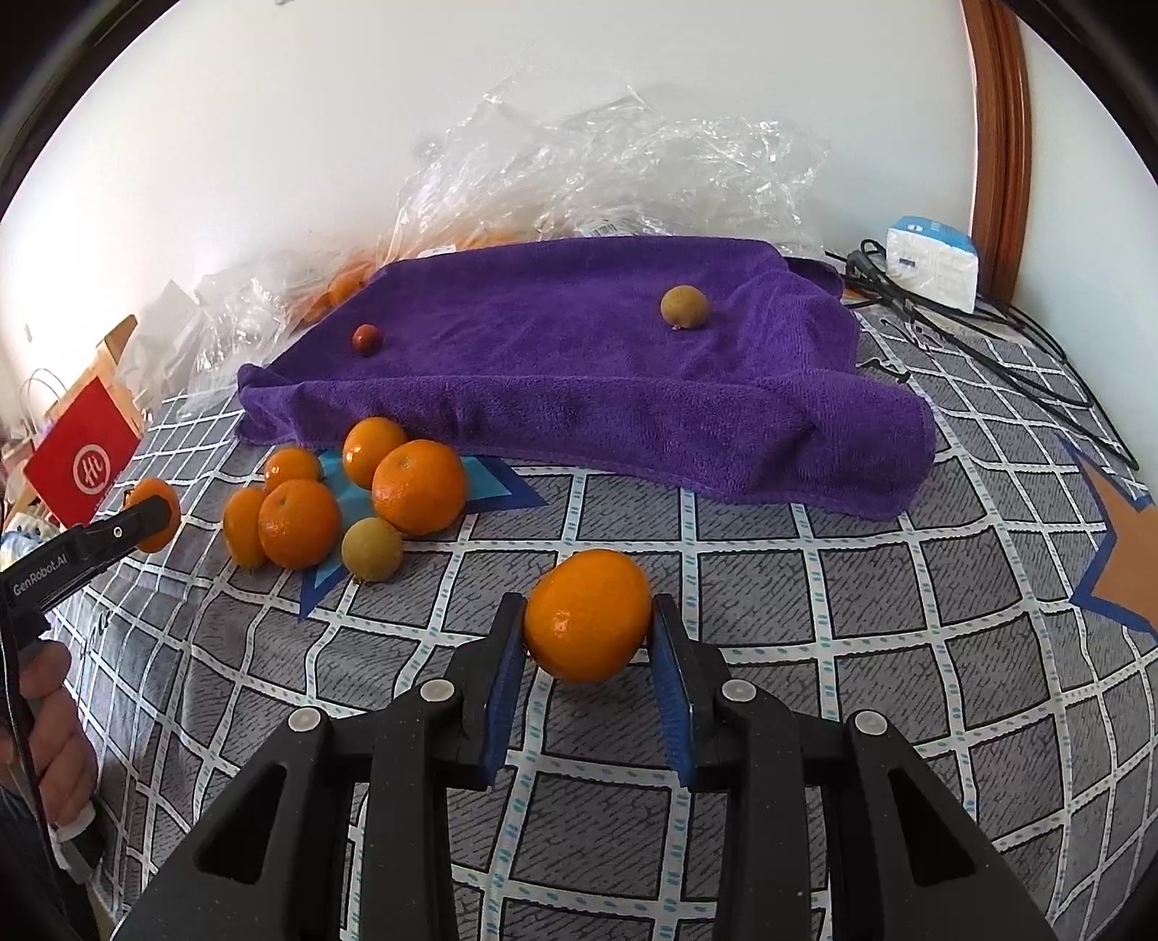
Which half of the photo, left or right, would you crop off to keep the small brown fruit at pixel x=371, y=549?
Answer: right
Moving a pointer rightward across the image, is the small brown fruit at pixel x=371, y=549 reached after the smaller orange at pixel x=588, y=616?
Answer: no
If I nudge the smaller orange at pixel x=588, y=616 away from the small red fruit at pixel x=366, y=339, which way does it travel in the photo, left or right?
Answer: right
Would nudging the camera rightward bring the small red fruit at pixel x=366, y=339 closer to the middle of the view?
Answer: no
